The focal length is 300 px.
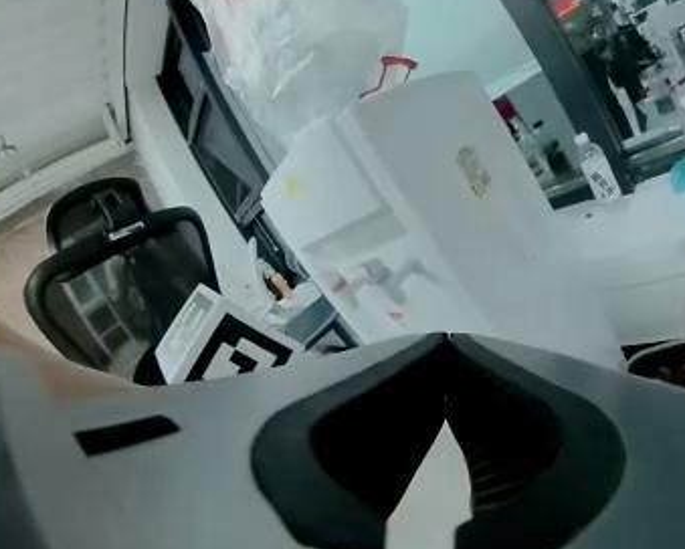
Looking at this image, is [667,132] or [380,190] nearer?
[380,190]

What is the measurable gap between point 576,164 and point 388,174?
981mm

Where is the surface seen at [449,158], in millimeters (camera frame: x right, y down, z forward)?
(111, -124, 298)

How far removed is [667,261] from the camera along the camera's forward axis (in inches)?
14.32

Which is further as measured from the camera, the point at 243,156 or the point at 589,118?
the point at 243,156

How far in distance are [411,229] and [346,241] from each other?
0.367 ft

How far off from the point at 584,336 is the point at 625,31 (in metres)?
0.815

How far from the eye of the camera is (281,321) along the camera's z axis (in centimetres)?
153.4

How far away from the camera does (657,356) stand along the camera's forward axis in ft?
1.308

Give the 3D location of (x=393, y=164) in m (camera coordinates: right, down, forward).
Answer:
(0.042, -0.099, 0.262)

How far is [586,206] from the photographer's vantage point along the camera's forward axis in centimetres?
62.6

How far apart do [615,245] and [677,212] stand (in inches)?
6.10

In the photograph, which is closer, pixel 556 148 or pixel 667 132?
pixel 667 132

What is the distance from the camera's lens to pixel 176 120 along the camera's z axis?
8.181 ft

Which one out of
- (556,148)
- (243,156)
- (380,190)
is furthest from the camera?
(243,156)

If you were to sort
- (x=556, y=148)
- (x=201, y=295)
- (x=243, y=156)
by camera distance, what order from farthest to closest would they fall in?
(x=243, y=156) > (x=556, y=148) > (x=201, y=295)

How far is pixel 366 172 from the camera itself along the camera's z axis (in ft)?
0.901

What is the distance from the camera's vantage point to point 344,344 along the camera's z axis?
132.3cm

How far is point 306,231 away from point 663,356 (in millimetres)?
694

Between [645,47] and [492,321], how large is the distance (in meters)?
0.892

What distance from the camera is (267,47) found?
0.339m

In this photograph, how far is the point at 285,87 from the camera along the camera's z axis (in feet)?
1.220

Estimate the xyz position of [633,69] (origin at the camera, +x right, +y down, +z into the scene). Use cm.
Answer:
(76.5, -53.6, 43.9)
